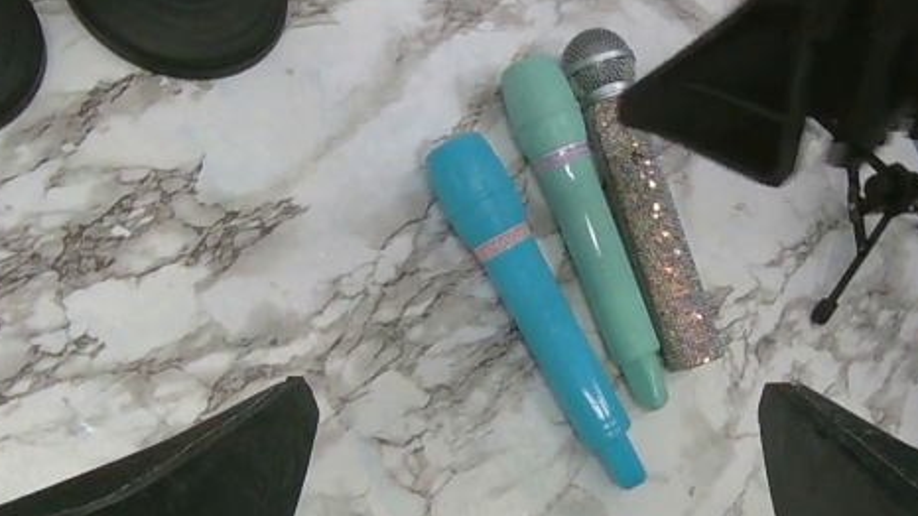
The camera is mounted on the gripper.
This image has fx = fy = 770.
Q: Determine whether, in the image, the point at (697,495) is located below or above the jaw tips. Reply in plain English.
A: The point at (697,495) appears below the jaw tips in the image.
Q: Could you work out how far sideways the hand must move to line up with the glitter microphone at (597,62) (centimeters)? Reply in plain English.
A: 2.2 cm right, approximately.
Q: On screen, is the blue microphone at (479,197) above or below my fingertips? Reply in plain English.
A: The blue microphone at (479,197) appears above the fingertips in the camera image.
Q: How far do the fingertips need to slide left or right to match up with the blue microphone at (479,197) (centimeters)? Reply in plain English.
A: That's 4.7 cm left.
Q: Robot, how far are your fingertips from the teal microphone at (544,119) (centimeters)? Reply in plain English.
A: It's 35.2 cm.
